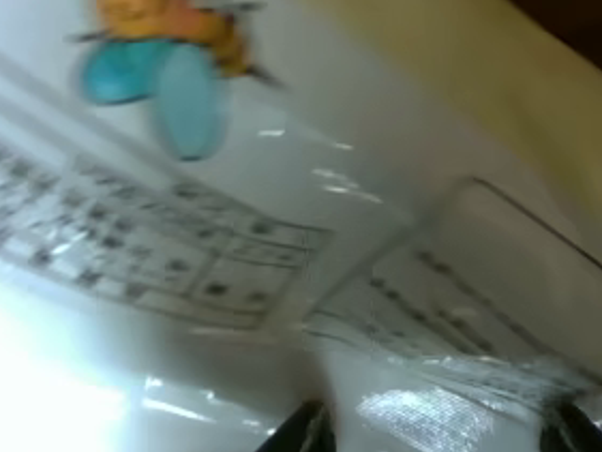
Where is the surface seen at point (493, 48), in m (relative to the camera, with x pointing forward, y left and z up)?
(0.076, -0.022, 0.020)

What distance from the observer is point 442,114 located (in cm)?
7.5

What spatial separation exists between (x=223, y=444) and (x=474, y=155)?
0.056 m

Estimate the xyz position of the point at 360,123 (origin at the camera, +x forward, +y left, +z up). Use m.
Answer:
(0.076, -0.007, 0.011)

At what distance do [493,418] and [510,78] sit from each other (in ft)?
0.153

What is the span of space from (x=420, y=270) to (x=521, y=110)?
23 millimetres

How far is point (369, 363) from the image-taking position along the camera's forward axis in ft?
0.305

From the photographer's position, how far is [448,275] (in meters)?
0.083

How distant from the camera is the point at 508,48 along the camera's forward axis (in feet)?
0.252

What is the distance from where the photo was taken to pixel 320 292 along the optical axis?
88 mm

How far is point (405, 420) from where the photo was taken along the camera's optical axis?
97 millimetres

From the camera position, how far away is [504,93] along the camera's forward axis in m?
0.076

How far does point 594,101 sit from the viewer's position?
0.257 feet

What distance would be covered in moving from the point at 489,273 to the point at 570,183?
15mm

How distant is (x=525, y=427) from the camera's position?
93 mm

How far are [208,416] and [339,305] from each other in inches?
1.08

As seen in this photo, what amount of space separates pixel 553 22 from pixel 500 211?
0.087 ft

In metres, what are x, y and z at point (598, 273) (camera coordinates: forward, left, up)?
(0.080, -0.036, -0.006)
